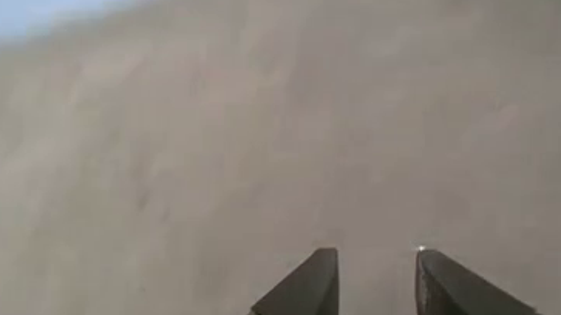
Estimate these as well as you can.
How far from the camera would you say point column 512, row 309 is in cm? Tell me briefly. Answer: Approximately 7.1 cm.
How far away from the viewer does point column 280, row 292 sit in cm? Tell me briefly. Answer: Around 8.0 cm.
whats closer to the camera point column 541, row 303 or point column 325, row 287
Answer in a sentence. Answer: Point column 325, row 287 is closer.
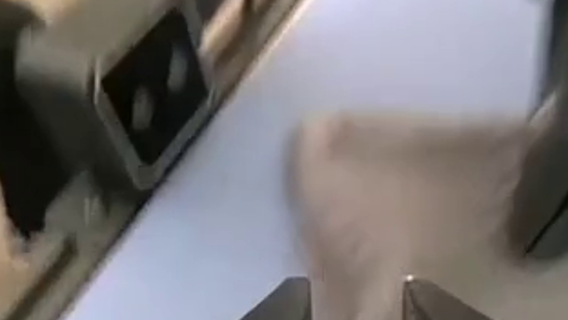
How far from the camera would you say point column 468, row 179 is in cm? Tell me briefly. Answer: Approximately 20.2 cm.
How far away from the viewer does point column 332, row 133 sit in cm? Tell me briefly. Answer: Around 21.7 cm.
